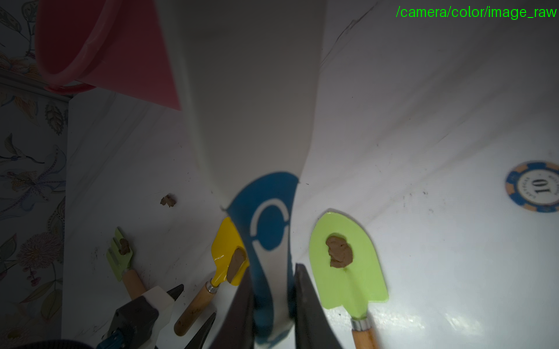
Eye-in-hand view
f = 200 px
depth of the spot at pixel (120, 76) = 218 mm
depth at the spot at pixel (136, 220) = 411 mm
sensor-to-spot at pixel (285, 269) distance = 68 mm
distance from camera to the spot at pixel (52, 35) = 247 mm
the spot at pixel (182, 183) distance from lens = 360 mm
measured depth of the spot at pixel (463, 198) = 188 mm
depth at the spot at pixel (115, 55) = 198 mm
